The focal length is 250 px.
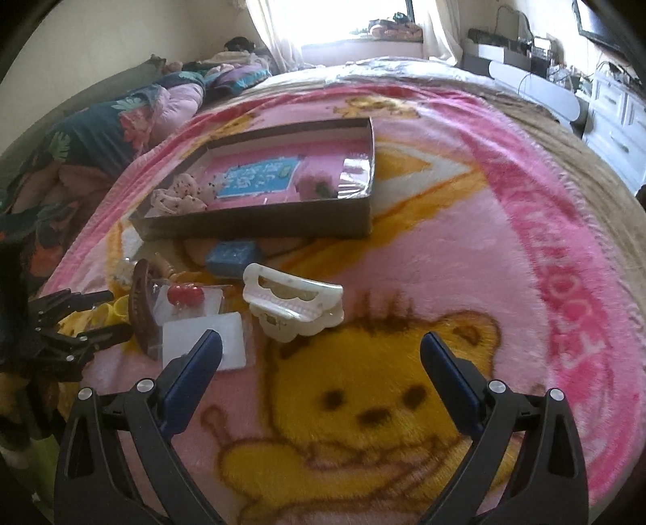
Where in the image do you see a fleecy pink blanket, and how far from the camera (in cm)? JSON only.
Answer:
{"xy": [464, 259], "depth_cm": 17.6}

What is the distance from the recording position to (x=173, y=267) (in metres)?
0.213

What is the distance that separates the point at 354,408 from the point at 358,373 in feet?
0.071

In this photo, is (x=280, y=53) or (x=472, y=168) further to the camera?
(x=280, y=53)

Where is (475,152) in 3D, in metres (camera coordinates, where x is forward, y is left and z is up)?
(0.276, -0.220, 0.160)

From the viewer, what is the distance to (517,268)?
15.8cm

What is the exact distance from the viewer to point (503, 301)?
0.473 feet

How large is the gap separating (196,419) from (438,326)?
0.563 feet

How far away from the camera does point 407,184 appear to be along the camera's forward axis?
0.251 meters

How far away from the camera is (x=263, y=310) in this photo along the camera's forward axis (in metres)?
0.157

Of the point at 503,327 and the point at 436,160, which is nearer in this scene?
the point at 503,327

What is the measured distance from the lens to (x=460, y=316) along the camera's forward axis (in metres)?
0.146

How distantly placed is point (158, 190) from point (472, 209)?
0.377 m

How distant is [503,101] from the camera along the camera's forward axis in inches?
18.74

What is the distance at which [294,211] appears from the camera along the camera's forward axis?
7.95 inches

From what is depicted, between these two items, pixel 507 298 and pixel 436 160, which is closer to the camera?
pixel 507 298

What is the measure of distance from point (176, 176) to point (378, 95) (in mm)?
526

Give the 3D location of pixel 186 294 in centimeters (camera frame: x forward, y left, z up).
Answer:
(17.3, 10.5, -2.3)
